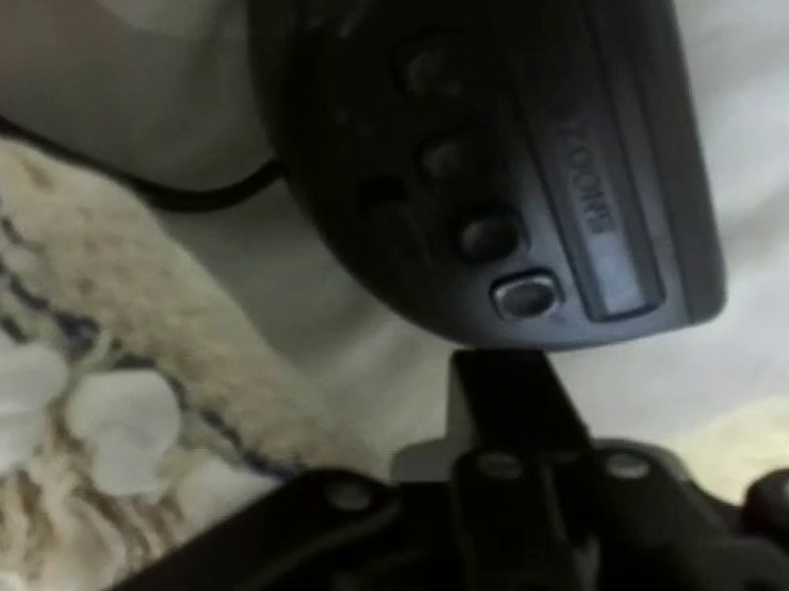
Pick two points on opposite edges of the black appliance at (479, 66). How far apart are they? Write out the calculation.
True size ≈ 6.1 cm
Endpoints: (262, 111), (676, 26)
Size in the image = √((676 − 262)² + (111 − 26)²) = 423 px
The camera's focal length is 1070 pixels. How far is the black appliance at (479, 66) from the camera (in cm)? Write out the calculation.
Distance = focal length × true size / size in the image = 1070 × 6.1 / 423 = 15.4 cm
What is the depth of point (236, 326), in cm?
13.5
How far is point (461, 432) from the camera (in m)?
0.149
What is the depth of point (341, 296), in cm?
21.1
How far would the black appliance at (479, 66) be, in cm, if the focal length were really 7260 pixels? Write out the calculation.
Distance = focal length × true size / size in the image = 7260 × 6.1 / 423 = 104.7 cm
